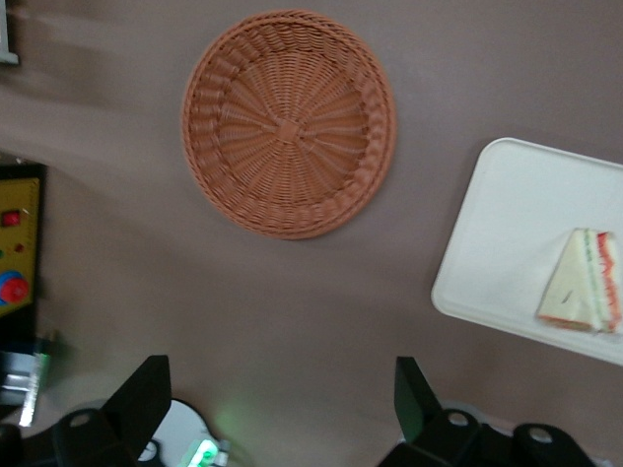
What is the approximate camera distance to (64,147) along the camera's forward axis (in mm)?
627

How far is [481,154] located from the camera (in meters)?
0.520

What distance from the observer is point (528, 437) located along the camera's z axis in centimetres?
9.3

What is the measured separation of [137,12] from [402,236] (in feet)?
1.671

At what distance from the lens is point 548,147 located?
1.652 ft

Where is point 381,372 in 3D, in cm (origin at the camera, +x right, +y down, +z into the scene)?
(11.5, 22.7, 61.8)

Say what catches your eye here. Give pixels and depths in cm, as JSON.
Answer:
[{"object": "sandwich", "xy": [583, 284], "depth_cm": 53.3}, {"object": "tray", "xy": [509, 234], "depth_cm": 53.8}, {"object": "basket", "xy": [289, 124], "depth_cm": 54.5}]

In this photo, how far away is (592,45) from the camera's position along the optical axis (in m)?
0.475

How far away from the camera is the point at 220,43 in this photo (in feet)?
1.629

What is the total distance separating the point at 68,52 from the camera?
593 mm

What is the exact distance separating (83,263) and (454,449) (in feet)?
2.374

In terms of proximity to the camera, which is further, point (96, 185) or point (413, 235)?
point (96, 185)

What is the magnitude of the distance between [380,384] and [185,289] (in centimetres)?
36.1

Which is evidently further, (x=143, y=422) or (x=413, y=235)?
(x=413, y=235)

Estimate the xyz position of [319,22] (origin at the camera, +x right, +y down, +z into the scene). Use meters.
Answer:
(0.010, -0.261, 0.474)

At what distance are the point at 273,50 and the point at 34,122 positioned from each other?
0.419 meters

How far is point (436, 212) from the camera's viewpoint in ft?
1.803

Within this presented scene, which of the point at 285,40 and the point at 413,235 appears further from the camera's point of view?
the point at 413,235
